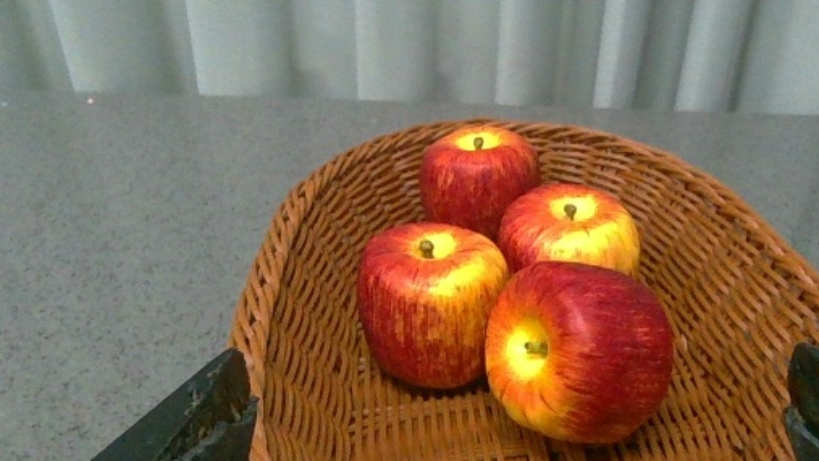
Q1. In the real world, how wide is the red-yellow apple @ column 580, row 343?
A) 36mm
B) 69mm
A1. B)

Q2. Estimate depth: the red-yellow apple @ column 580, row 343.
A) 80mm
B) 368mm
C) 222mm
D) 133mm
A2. C)

